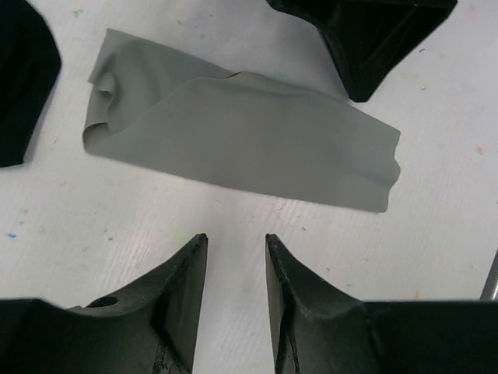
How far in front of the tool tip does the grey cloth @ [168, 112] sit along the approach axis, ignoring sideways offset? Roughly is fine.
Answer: 105 mm
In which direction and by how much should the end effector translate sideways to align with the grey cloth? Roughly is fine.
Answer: 52 mm to the left
